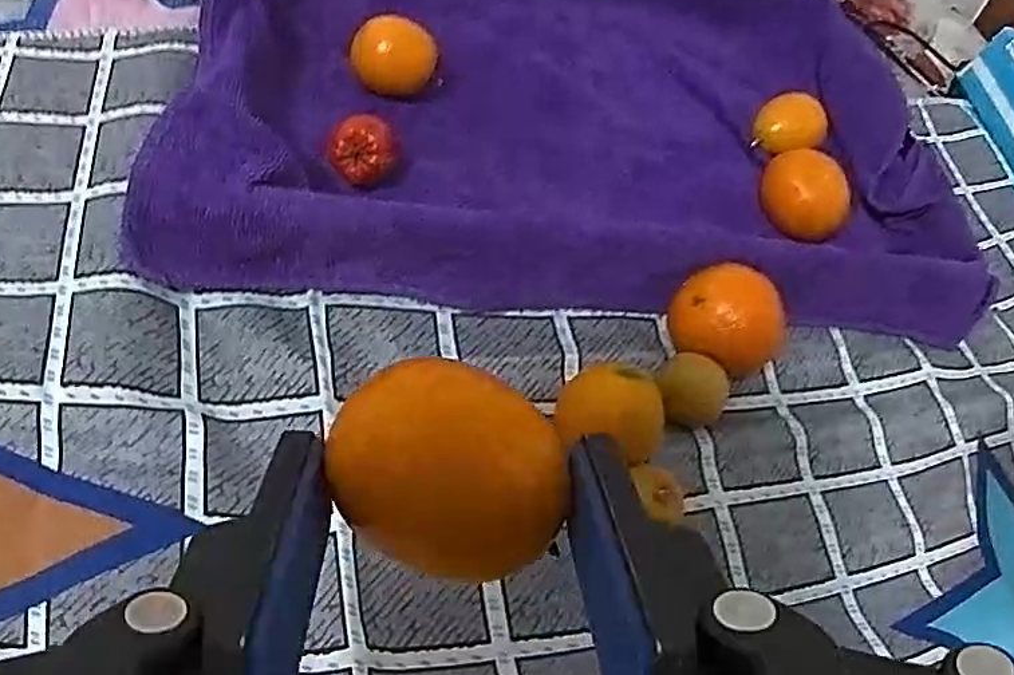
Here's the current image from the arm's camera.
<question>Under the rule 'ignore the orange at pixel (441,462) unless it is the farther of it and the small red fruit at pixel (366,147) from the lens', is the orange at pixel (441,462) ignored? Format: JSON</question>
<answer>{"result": "yes"}</answer>
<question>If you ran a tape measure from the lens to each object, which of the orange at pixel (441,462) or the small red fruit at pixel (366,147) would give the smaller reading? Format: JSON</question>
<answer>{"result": "the orange"}</answer>
